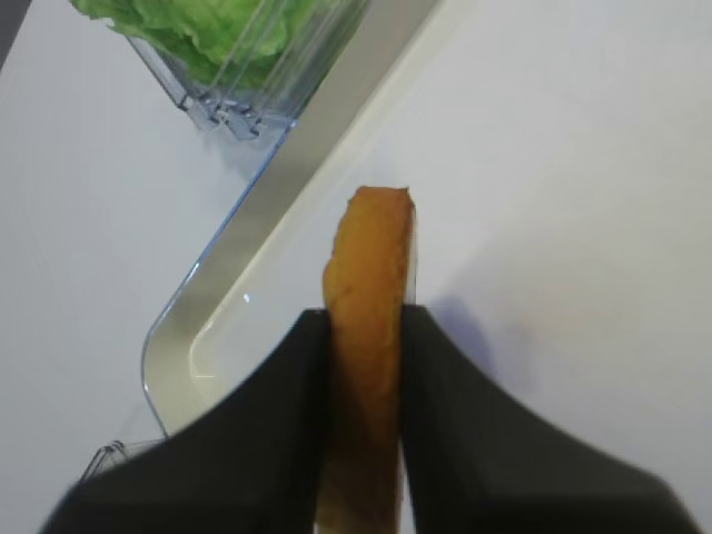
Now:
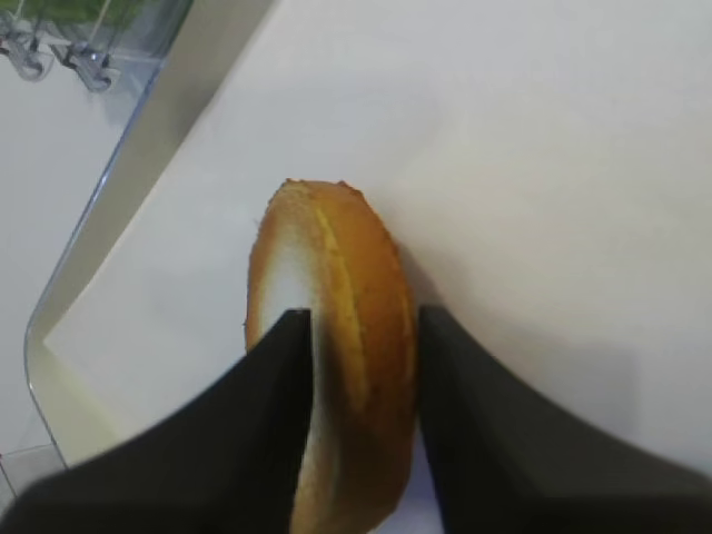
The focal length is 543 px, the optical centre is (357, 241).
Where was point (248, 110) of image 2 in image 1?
[356, 159]
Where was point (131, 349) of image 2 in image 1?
[236, 355]
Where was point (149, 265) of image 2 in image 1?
[258, 283]
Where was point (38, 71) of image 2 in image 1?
[216, 124]
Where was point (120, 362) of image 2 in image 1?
[225, 366]
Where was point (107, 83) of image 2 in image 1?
[255, 135]
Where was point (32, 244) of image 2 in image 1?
[141, 268]
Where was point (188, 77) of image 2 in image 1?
[312, 132]
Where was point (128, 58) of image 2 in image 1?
[272, 116]
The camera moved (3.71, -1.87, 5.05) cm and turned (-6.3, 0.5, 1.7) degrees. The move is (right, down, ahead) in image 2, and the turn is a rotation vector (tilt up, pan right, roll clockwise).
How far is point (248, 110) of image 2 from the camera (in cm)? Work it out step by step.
Same point in image 1: (356, 159)
Lens distortion: small
Corrected for the turn = (356, 159) rotated by (6.3, -0.5, -1.7) degrees = (348, 97)
Shift in x = 348 - 248 = 100 px
Pixels from centre = 348 - 357 = -9 px
Depth = (focal length * move right - pixels from centre * move ahead) / shift = (543 * 3.71 - (-9) * 5.05) / 100 = (2014.53 - (-45.45)) / 100 = 2059.98 / 100 = 20.6 cm
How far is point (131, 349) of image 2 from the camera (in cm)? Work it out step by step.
Same point in image 1: (236, 355)
Lens distortion: small
Corrected for the turn = (236, 355) rotated by (6.3, -0.5, -1.7) degrees = (236, 298)
Shift in x = 236 - 131 = 105 px
Pixels from centre = 236 - 357 = -121 px
Depth = (focal length * move right - pixels from centre * move ahead) / shift = (543 * 3.71 - (-121) * 5.05) / 105 = (2014.53 - (-611.05)) / 105 = 2625.58 / 105 = 25.0 cm
